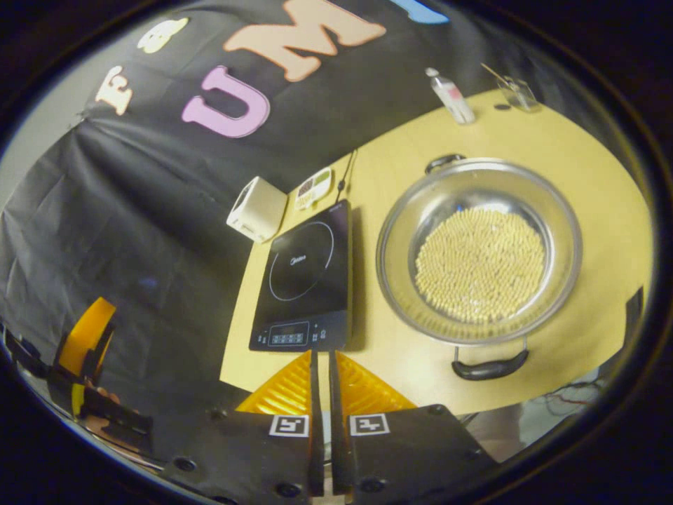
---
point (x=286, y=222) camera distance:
29.3 in
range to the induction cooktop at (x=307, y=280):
16.6 in
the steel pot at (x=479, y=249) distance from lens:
11.1 in
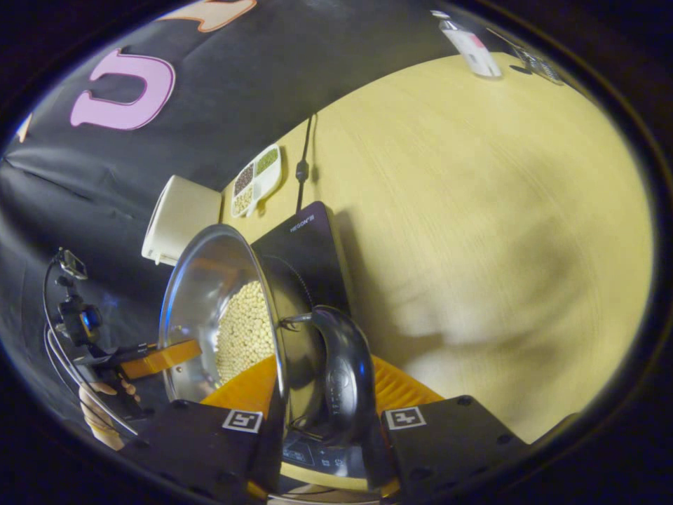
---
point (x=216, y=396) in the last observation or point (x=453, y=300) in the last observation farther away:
Point (x=453, y=300) in the last observation
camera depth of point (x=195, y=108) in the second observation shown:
12.4 in
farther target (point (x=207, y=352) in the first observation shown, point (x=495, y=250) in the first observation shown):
Point (x=207, y=352) in the first observation shown
